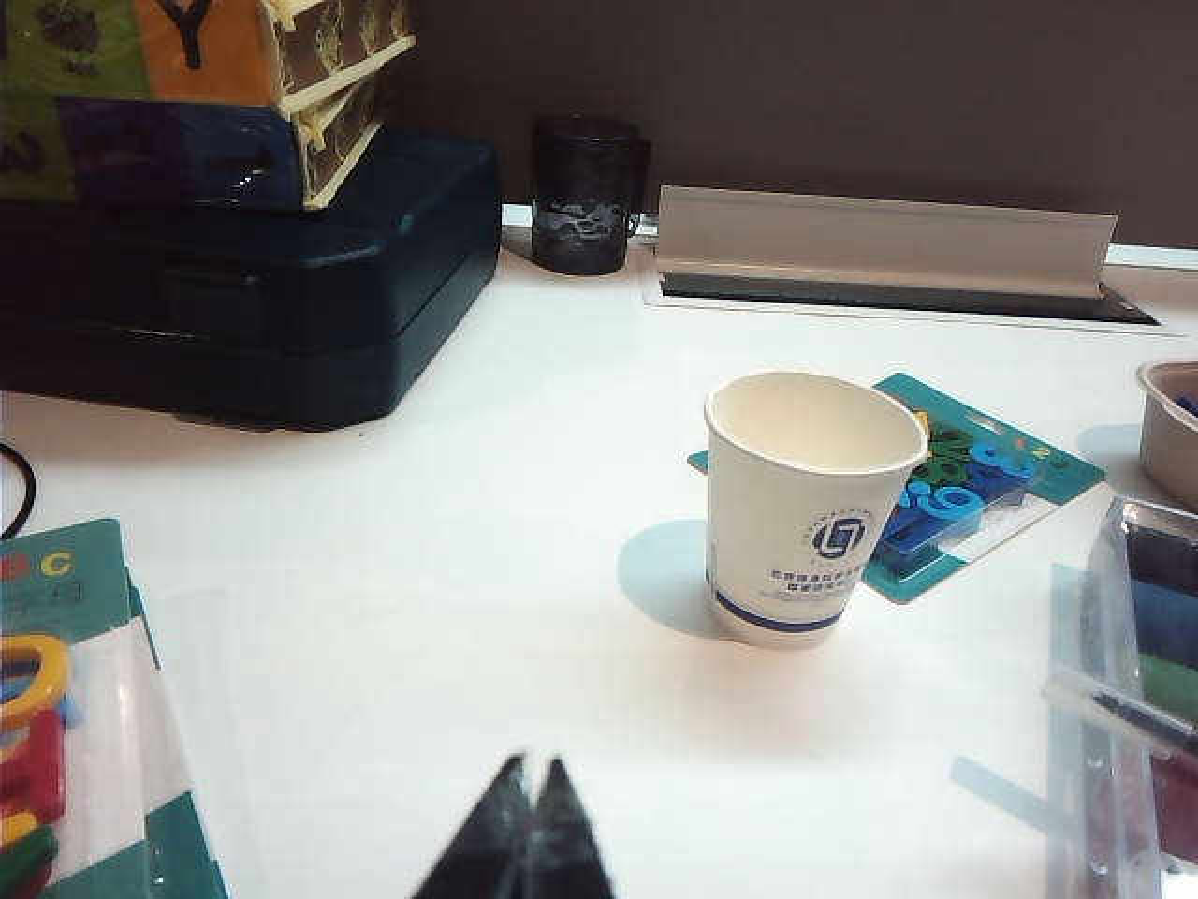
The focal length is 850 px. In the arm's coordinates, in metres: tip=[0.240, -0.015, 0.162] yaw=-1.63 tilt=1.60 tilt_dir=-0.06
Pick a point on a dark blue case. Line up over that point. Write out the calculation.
Dark blue case: at (244, 283)
Going straight down, the gripper lands: below the image
Gap right in the image ≈ -0.157 m
Gap up in the image ≈ 0.301 m
Image right, in the arm's axes = (cos(yaw), sin(yaw)) = (cos(-1.63), sin(-1.63)) = (-0.059, -0.998)
Image up, in the arm's axes = (-sin(yaw), cos(yaw)) = (0.998, -0.059)
Move = gap right * image right + gap up * image up = -0.157 * (-0.059, -0.998) + 0.301 * (0.998, -0.059) = (0.310, 0.139) m
Goal = tip + move = (0.240, -0.015) + (0.310, 0.139) = (0.550, 0.124) m
Length of the move = sqrt(0.310^2 + 0.139^2) = 0.340 m
Lined up already (within 0.02 m)? 0.340 >= 0.02, so no
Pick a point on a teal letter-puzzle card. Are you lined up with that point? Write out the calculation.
Teal letter-puzzle card: at (974, 489)
Going straight down, the gripper lands: below the image
Gap right in the image ≈ 0.181 m
Gap up in the image ≈ 0.283 m
Image right, in the arm's axes = (cos(yaw), sin(yaw)) = (cos(-1.63), sin(-1.63)) = (-0.059, -0.998)
Image up, in the arm's axes = (-sin(yaw), cos(yaw)) = (0.998, -0.059)
Move = gap right * image right + gap up * image up = 0.181 * (-0.059, -0.998) + 0.283 * (0.998, -0.059) = (0.272, -0.197) m
Goal = tip + move = (0.240, -0.015) + (0.272, -0.197) = (0.512, -0.212) m
Length of the move = sqrt(0.272^2 + (-0.197)^2) = 0.336 m
Lined up (within 0.02 m)? 0.336 >= 0.02, so no
